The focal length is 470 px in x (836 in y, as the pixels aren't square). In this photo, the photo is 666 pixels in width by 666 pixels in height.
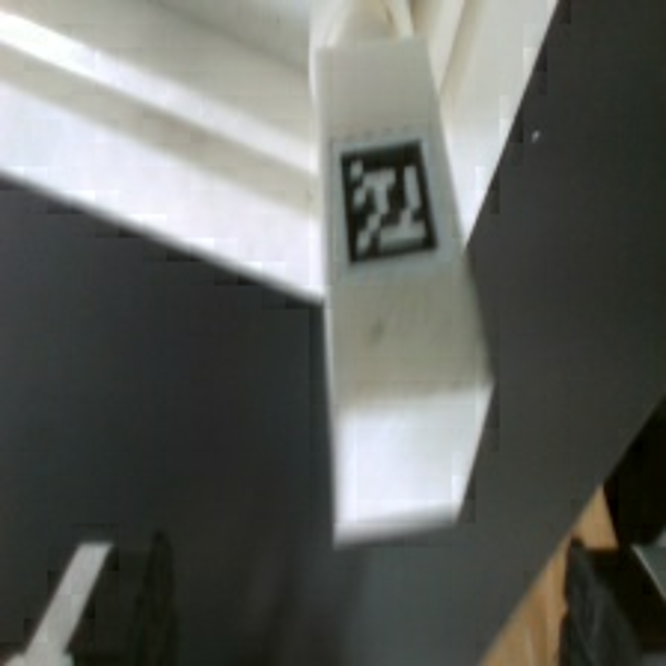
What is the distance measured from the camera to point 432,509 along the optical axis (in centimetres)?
11.0

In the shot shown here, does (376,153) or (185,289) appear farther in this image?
(185,289)

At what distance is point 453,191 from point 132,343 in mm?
175

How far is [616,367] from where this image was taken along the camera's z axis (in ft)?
0.808

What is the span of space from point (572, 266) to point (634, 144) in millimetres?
39

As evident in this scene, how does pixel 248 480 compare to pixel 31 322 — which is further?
pixel 248 480

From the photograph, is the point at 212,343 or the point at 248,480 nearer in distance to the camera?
the point at 212,343

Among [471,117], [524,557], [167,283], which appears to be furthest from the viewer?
[524,557]

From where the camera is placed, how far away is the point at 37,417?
0.818 feet

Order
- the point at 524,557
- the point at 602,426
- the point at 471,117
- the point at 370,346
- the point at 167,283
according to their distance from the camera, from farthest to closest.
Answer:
the point at 524,557
the point at 602,426
the point at 167,283
the point at 471,117
the point at 370,346

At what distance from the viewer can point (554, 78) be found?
18.0 cm

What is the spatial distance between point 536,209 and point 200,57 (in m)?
0.142

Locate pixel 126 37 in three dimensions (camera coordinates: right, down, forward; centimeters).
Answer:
(-6.8, -5.3, 15.2)

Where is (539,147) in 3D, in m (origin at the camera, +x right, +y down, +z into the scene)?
(0.082, -0.041, 0.192)

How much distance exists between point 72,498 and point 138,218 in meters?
0.159

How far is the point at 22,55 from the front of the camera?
0.153m

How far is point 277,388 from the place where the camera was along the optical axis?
24.5cm

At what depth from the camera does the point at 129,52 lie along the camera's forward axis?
0.489 feet

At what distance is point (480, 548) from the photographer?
31.1 cm

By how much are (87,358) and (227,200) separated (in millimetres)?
112

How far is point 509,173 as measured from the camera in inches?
7.75

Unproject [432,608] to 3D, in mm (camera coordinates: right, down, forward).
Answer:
(69, 114, 341)

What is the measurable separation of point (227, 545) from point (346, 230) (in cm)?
22.6
